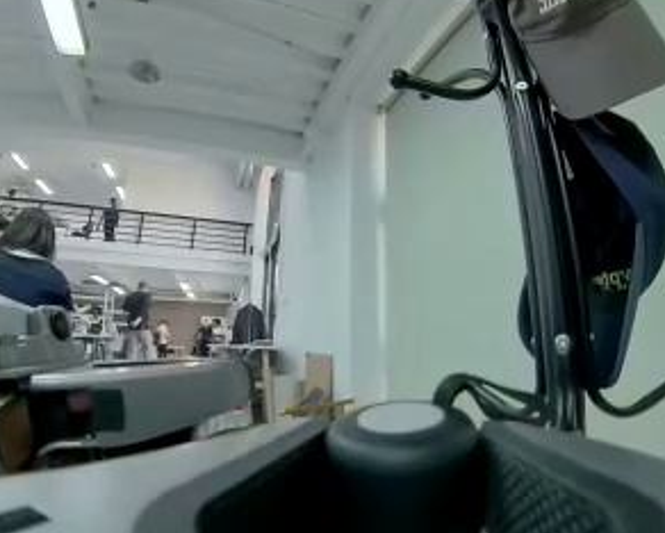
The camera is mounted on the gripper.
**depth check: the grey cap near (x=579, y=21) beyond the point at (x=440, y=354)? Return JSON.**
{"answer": false}

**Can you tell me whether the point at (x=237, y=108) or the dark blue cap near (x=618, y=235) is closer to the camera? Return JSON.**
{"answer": "dark blue cap near (x=618, y=235)"}

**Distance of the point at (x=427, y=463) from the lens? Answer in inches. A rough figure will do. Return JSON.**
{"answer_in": 3}

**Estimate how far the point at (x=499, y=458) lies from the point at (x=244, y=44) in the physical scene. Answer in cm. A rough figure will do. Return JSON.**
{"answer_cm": 261}

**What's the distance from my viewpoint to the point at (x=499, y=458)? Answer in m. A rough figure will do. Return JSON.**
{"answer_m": 0.09}

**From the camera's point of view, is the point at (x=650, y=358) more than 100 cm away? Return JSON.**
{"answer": false}

